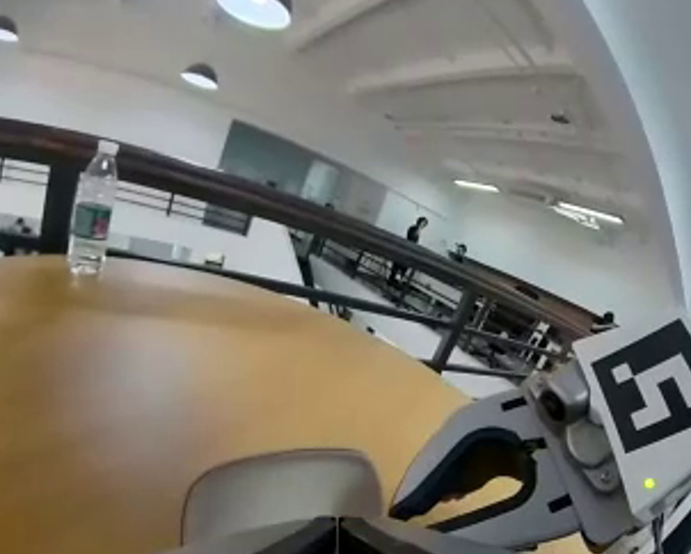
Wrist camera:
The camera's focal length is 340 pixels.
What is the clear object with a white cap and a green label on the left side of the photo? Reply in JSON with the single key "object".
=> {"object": "water bottle"}
Give the depth of point (227, 429) relative to the camera.
=> around 29.5 centimeters
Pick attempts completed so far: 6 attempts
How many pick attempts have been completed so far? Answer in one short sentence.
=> 6 attempts have been completed so far.
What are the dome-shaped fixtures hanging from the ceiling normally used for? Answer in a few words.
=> Lighting the room
Which is nearer to us in this shot, point (131, 342) or the spot located at (275, 495)?
=> the spot located at (275, 495)
How far off is point (163, 442) from whoever took this picture?
=> around 24.5 centimeters
Checking: how far is point (634, 420) from my camera right now?
=> around 12.4 centimeters
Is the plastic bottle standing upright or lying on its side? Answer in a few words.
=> Standing upright
